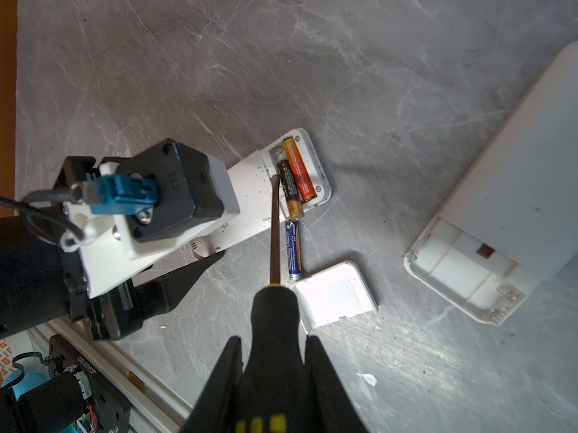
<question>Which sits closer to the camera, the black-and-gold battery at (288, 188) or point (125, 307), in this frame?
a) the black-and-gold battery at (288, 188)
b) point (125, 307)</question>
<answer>b</answer>
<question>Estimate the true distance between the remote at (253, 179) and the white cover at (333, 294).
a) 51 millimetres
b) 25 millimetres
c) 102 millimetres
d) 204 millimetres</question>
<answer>c</answer>
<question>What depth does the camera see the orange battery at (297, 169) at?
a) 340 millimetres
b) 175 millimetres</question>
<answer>b</answer>
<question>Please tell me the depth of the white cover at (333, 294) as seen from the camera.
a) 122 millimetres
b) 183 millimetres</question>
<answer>b</answer>
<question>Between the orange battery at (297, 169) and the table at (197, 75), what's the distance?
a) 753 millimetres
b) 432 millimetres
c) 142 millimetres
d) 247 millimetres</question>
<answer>c</answer>
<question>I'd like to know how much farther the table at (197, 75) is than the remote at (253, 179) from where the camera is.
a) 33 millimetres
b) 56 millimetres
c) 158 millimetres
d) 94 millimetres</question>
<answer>a</answer>
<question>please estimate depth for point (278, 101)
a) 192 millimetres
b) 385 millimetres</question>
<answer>a</answer>
